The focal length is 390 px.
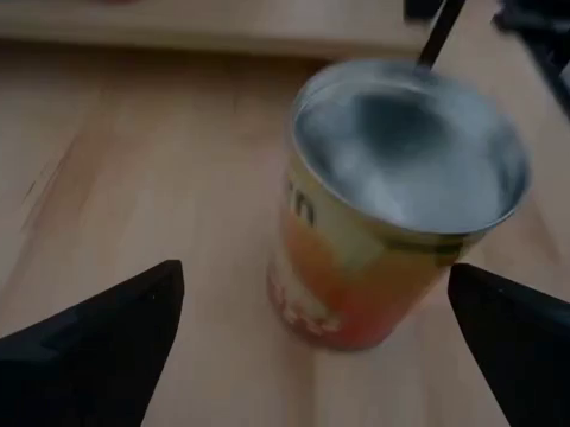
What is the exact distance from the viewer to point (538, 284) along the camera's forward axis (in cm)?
20.0

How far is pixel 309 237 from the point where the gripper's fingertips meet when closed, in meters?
0.015

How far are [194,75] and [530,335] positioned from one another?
25.0cm

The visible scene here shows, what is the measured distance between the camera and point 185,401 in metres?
0.147

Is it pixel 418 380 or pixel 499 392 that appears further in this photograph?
pixel 418 380

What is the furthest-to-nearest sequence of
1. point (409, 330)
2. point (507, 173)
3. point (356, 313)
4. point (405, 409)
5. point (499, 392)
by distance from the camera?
point (409, 330) > point (405, 409) > point (356, 313) > point (507, 173) > point (499, 392)

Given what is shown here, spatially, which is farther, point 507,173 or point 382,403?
point 382,403

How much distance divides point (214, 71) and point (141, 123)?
70 mm

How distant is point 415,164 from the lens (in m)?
0.109

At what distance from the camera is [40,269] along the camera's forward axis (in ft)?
0.561

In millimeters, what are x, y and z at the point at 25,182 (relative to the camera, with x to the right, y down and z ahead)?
(-133, -16, 197)

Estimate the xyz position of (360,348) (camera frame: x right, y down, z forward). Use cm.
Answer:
(3.3, 5.8, 16.5)

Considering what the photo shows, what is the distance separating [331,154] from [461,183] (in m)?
0.037

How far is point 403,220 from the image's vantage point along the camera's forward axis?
96mm

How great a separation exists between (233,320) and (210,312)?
0.011m

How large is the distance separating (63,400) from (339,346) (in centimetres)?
12.2

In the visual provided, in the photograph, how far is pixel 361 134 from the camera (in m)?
0.114

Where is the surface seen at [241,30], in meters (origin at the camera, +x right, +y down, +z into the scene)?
(-0.026, -0.110, 0.231)

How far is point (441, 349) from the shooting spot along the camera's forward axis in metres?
0.172

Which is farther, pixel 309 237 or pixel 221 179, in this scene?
pixel 221 179

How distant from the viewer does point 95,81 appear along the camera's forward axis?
0.250m

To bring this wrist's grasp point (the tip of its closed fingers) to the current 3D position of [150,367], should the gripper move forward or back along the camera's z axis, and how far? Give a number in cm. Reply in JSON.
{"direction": "back", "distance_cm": 2.3}

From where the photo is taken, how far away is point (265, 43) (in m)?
0.234

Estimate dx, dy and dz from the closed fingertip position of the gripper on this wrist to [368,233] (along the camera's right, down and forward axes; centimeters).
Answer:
(1.0, -1.5, -1.1)

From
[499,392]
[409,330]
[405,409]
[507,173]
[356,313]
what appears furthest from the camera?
[409,330]

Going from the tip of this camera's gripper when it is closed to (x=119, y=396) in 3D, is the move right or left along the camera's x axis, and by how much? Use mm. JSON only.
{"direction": "left", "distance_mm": 43}

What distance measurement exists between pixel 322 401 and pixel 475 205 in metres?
0.100
